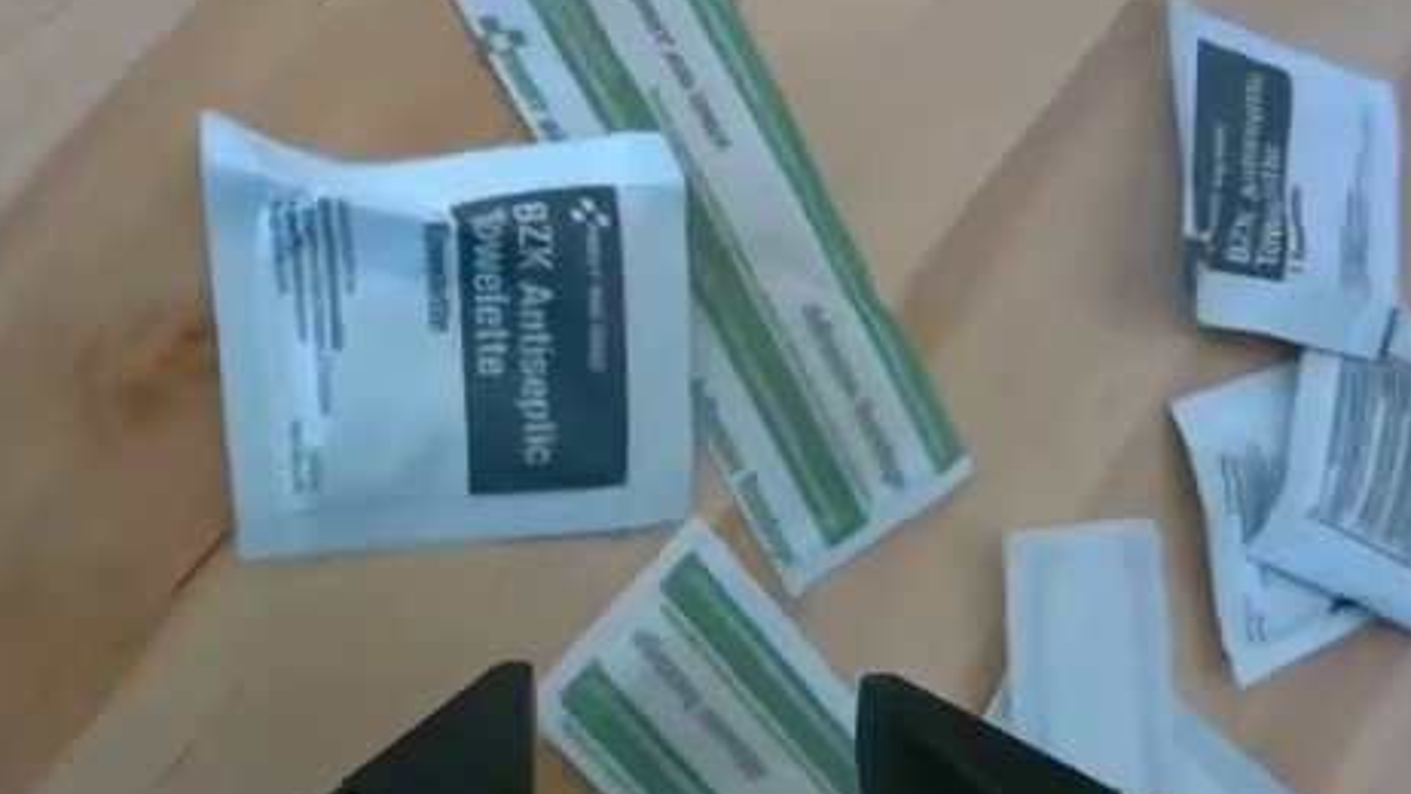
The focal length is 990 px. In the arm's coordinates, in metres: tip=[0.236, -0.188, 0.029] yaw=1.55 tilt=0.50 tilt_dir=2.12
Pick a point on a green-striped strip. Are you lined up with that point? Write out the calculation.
Green-striped strip: at (722, 716)
Spot straight below the gripper: (627, 673)
Offset right in the picture ≈ 0.014 m
Offset up in the picture ≈ -0.007 m
Picture right, in the arm's axes = (cos(yaw), sin(yaw)) = (cos(1.55), sin(1.55)) = (0.021, 1.000)
Picture up, in the arm's axes = (-sin(yaw), cos(yaw)) = (-1.000, 0.021)
Move = offset right × picture right + offset up × picture up = 0.014 × (0.021, 1.000) + (-0.007) × (-1.000, 0.021) = (0.007, 0.014) m
Goal = tip + move = (0.236, -0.188) + (0.007, 0.014) = (0.243, -0.174) m
Distance to move = √(0.007² + 0.014²) = 0.016 m
Lined up (within 0.02 m)? 0.016 < 0.02, so yes
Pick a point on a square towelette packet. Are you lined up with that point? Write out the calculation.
Square towelette packet: at (447, 331)
Spot straight below the gripper: (627, 673)
Offset right in the picture ≈ -0.023 m
Offset up in the picture ≈ 0.044 m
Picture right, in the arm's axes = (cos(yaw), sin(yaw)) = (cos(1.55), sin(1.55)) = (0.021, 1.000)
Picture up, in the arm's axes = (-sin(yaw), cos(yaw)) = (-1.000, 0.021)
Move = offset right × picture right + offset up × picture up = -0.023 × (0.021, 1.000) + 0.044 × (-1.000, 0.021) = (-0.044, -0.022) m
Goal = tip + move = (0.236, -0.188) + (-0.044, -0.022) = (0.192, -0.210) m
Distance to move = √((-0.044)² + (-0.022)²) = 0.049 m
Lined up (within 0.02 m)? 0.049 ≥ 0.02, so no
